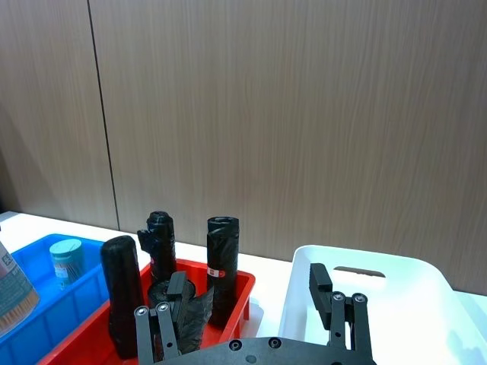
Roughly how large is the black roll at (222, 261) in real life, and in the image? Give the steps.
Real span ≈ 16.2 cm
Edges: (222, 217), (222, 325)
Span in the image = 325 − 217 = 108 px
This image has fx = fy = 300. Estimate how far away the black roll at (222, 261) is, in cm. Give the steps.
Depth = focal length × real span / span in the image = 300 × 16.2 / 108 = 45.0 cm
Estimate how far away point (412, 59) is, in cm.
45.8
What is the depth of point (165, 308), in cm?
13.8
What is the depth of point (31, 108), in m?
0.715
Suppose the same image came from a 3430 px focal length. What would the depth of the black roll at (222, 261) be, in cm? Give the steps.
Depth = focal length × real span / span in the image = 3430 × 16.2 / 108 = 514.5 cm
